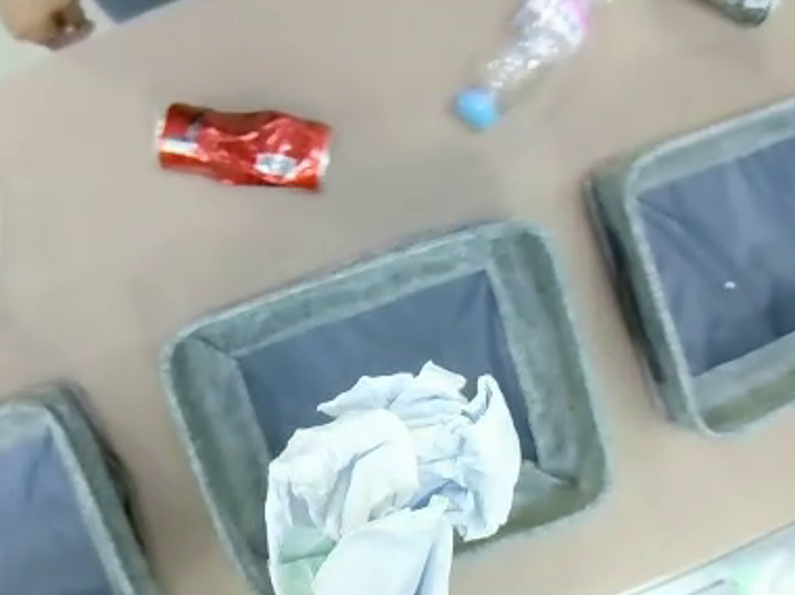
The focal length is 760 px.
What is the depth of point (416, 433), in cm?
14.4
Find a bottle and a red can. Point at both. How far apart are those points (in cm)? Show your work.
Bottle: at (549, 26), depth: about 50.3 cm
Red can: at (234, 147), depth: about 52.1 cm
Difference in the image plane: about 24.9 cm
Depth difference = 52.1 - 50.3 = 1.8 cm
Total distance = sqrt(difference in the image plane^2 + depth difference^2) = sqrt(24.9^2 + 1.8^2) = 25.0 cm
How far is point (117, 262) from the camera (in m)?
0.581
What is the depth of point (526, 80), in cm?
56.0
